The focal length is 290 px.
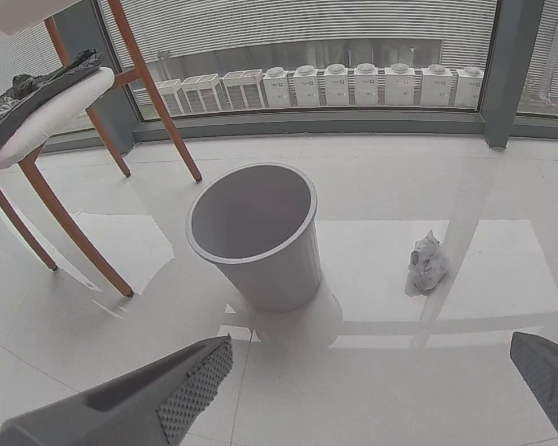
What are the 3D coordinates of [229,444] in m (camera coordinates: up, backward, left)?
(-0.376, -0.464, 0.106)

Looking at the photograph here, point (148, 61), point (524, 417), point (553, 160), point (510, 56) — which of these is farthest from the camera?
point (148, 61)

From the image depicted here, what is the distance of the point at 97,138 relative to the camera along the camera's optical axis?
1299 mm

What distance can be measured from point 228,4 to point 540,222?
3.691ft

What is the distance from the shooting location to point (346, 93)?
0.945m

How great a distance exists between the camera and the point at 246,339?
0.587m

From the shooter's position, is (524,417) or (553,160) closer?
(524,417)

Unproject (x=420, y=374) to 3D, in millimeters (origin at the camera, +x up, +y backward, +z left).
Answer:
(-274, -450, -231)

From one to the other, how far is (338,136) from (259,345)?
0.704 m

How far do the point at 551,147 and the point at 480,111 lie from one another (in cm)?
28.8

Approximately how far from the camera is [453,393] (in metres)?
0.408

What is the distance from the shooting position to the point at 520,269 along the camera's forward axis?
1.643ft

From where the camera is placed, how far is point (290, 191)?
0.555m

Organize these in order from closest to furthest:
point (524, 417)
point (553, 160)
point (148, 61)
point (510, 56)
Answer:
point (524, 417) < point (510, 56) < point (553, 160) < point (148, 61)

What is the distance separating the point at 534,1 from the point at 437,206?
0.604m

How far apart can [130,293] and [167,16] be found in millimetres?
875

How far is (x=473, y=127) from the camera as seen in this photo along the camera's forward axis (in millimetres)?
803

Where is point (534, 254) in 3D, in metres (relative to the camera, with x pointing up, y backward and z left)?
(-0.087, -0.507, -0.567)

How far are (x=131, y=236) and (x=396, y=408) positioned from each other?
0.800 metres

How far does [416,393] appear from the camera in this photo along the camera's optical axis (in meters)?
0.432

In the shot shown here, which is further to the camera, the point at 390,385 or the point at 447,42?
the point at 447,42

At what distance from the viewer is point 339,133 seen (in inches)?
38.52

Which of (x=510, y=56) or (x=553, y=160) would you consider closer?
(x=510, y=56)
